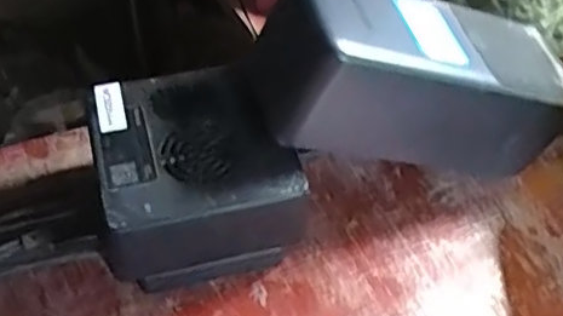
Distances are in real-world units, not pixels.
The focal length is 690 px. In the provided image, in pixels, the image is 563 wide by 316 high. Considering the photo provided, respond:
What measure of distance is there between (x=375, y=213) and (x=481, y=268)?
4.9 centimetres

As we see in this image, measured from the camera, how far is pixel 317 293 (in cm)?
28.2

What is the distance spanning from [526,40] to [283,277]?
0.472ft

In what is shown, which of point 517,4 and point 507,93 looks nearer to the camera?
point 507,93

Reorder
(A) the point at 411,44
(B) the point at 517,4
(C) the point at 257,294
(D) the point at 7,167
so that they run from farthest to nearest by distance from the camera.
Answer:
(B) the point at 517,4
(D) the point at 7,167
(C) the point at 257,294
(A) the point at 411,44

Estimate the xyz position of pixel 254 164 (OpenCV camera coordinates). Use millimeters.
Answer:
(-10, 2, 262)

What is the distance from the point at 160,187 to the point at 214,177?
0.021 m

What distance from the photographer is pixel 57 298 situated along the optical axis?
0.275m

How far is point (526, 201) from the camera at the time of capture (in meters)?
0.315

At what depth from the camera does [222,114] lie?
0.898ft

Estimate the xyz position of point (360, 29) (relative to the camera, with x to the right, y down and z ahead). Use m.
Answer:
(0.028, -0.046, 0.248)

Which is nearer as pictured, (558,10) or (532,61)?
(532,61)

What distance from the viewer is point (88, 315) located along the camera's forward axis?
0.270 m

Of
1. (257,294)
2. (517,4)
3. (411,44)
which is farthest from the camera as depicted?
(517,4)

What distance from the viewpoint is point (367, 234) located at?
0.301 m

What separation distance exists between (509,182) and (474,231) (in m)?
0.033

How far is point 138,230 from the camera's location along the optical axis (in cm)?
24.5

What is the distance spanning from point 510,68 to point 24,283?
0.213 metres

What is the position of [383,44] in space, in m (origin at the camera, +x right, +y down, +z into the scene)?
(0.036, -0.041, 0.248)

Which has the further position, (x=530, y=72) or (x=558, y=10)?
(x=558, y=10)

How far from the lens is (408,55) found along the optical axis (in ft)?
0.818

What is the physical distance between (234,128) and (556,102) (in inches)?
5.11

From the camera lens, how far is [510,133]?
28.7 centimetres
